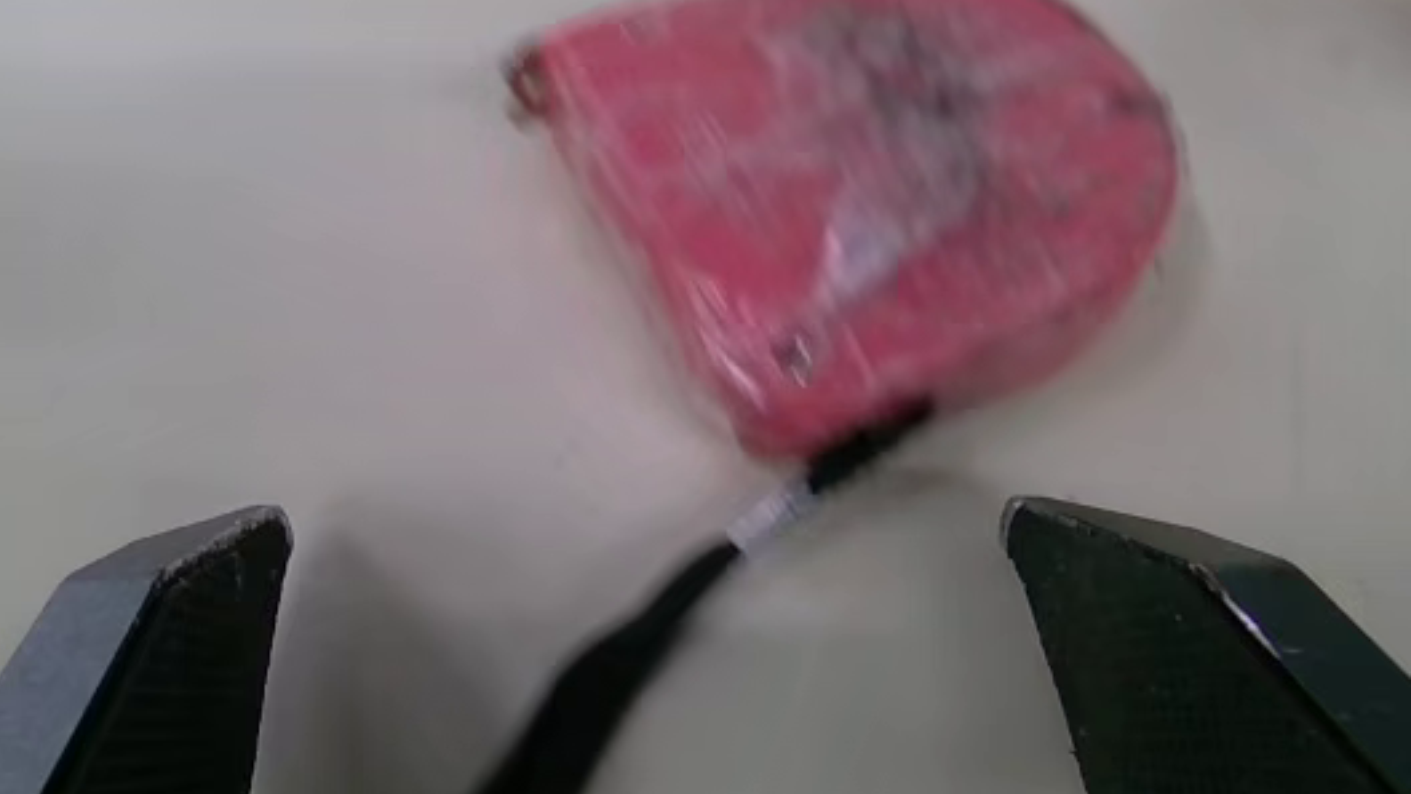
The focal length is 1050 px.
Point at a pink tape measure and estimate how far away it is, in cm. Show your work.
Pixel: (877, 185)
Opposite edges: (625, 260), (1152, 86)
Apparent size = √((1152 − 625)² + (260 − 86)²) = 555 px
Real size ≈ 5.7 cm
Depth = focal length × real size / apparent size = 1050 × 5.7 / 555 = 10.8 cm
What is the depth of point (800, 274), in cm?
10.0
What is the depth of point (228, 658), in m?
0.08
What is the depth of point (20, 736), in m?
0.06
